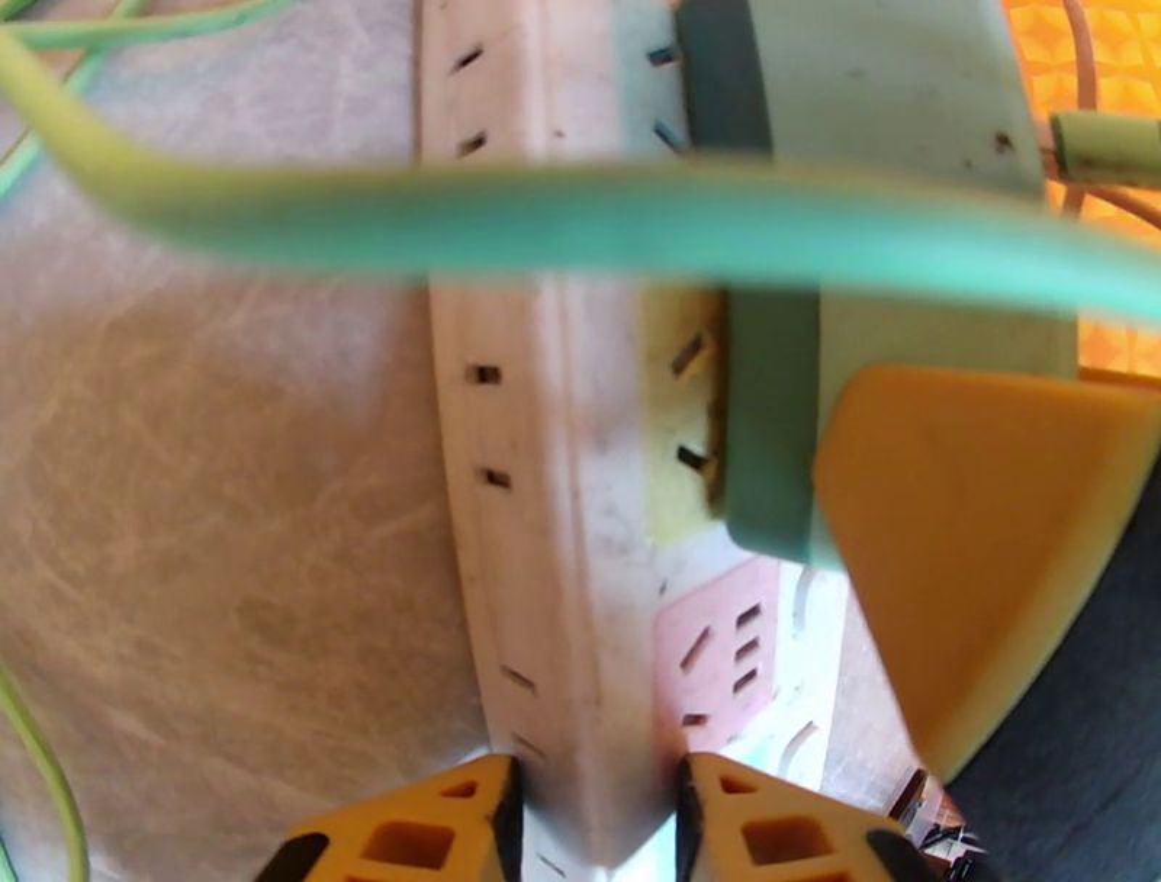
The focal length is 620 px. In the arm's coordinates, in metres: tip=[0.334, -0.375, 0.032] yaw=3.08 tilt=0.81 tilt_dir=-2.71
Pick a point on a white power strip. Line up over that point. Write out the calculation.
White power strip: pixel (573, 592)
Going straight down, the gripper lands at: (599, 764)
Offset right in the picture ≈ -0.012 m
Offset up in the picture ≈ 0.035 m
Picture right, in the arm's axes = (cos(yaw), sin(yaw)) = (cos(3.08), sin(3.08)) = (-0.998, 0.062)
Picture up, in the arm's axes = (-sin(yaw), cos(yaw)) = (-0.062, -0.998)
Move = offset right × picture right + offset up × picture up = -0.012 × (-0.998, 0.062) + 0.035 × (-0.062, -0.998) = (0.010, -0.036) m
Goal = tip + move = (0.334, -0.375) + (0.010, -0.036) = (0.344, -0.411) m
Length of the move = √(0.010² + (-0.036)²) = 0.037 m
Lined up before moving (within 0.02 m)? 0.037 ≥ 0.02, so no
